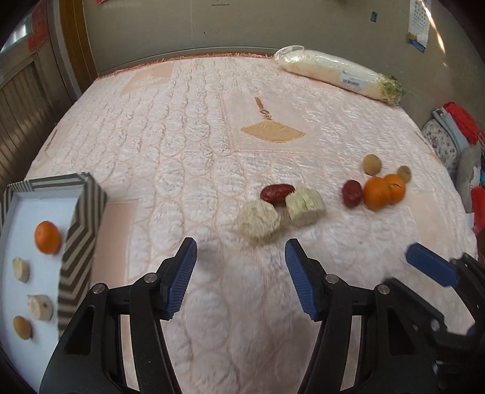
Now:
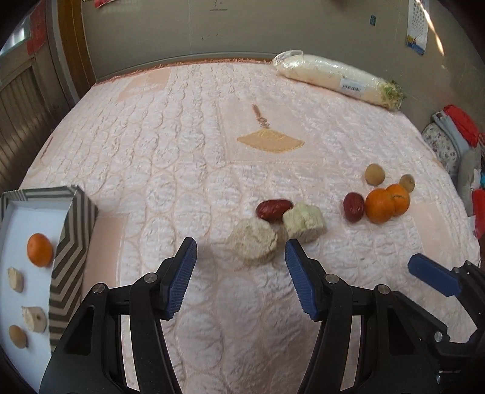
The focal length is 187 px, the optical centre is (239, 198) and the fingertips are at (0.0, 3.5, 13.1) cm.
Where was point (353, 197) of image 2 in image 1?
[351, 185]
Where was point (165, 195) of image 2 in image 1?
[174, 181]
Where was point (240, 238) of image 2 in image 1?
[245, 218]
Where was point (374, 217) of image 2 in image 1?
[371, 204]
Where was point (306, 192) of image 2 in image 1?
[307, 179]
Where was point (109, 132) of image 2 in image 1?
[115, 123]
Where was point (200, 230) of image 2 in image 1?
[207, 213]
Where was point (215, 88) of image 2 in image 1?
[218, 81]
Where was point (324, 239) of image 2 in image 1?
[324, 222]
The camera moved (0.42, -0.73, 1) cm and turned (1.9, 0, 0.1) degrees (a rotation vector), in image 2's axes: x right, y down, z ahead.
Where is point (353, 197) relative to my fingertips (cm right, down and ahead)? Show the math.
In image 1: (351, 185)
Lens distortion: too large to triangulate
Depth ≈ 14.3 cm
Right of the camera ≈ 10.0 cm
Down from the camera ≈ 0.0 cm
Offset = (right, down, depth) − fingertips = (10.0, 0.0, 14.3) − (0.0, 3.5, 13.1) = (10.0, -3.5, 1.2) cm
Is that point where the fingertips would close? no
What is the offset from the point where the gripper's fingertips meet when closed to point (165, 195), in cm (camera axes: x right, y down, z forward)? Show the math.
In image 1: (174, 181)
Lens distortion: small
Without the rotation = (174, 181) rotated by (-1.9, 0, -0.1) degrees = (174, 187)
Disparity in x = 174 − 165 = 9 px, too small to triangulate
Depth ≈ 15.2 cm
Right of the camera ≈ -6.4 cm
Down from the camera ≈ -0.2 cm
Offset = (right, down, depth) − fingertips = (-6.4, -0.2, 15.2) − (0.0, 3.5, 13.1) = (-6.4, -3.7, 2.1) cm
Is that point where the fingertips would close? no
